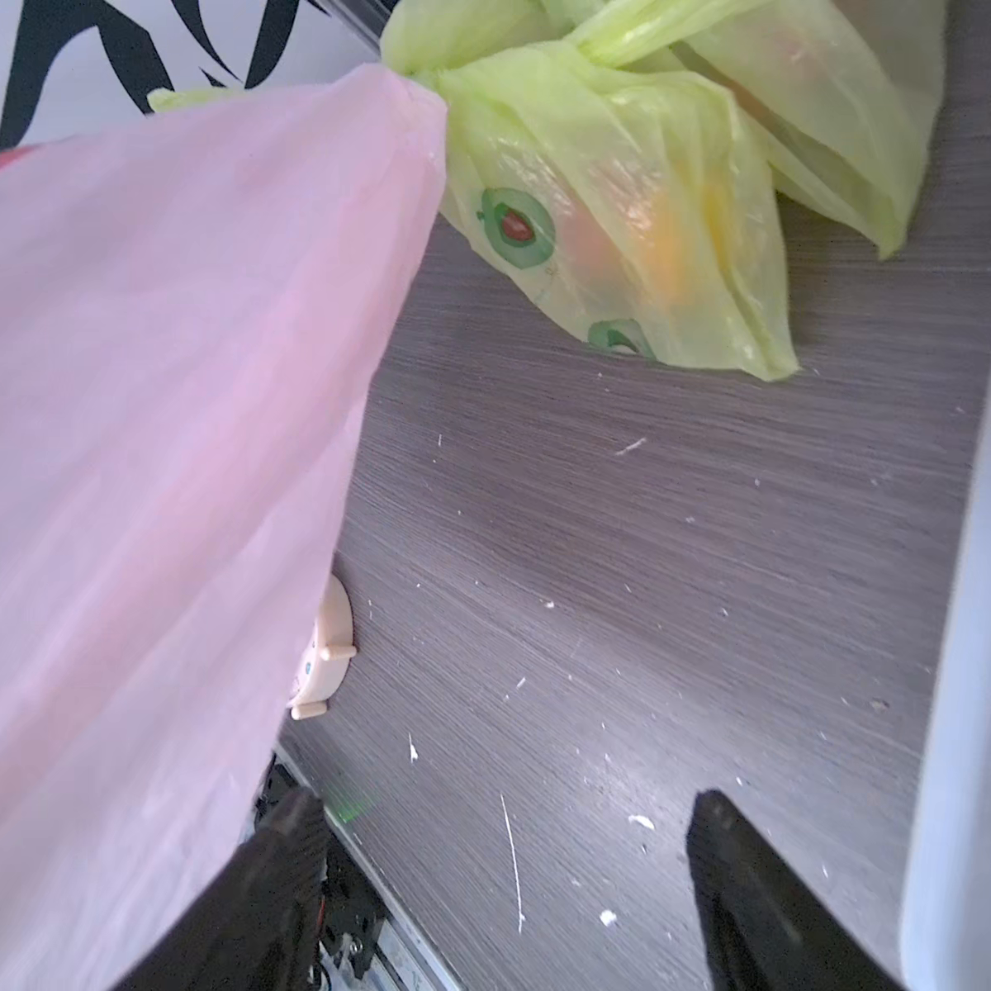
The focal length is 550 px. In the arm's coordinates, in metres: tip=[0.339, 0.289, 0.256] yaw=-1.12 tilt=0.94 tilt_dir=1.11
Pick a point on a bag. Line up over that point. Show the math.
Bag: at (635, 115)
Spot straight below the gripper: (839, 702)
Error right in the image ≈ -0.019 m
Error up in the image ≈ 0.220 m
Image right, in the arm's axes = (cos(yaw), sin(yaw)) = (cos(-1.12), sin(-1.12)) = (0.436, -0.900)
Image up, in the arm's axes = (-sin(yaw), cos(yaw)) = (0.900, 0.436)
Move = error right * image right + error up * image up = -0.019 * (0.436, -0.900) + 0.220 * (0.900, 0.436) = (0.190, 0.113) m
New position = tip + move = (0.339, 0.289) + (0.190, 0.113) = (0.529, 0.402) m
Length of the move = sqrt(0.190^2 + 0.113^2) = 0.221 m
Already lined up (within 0.02 m)? 0.221 >= 0.02, so no
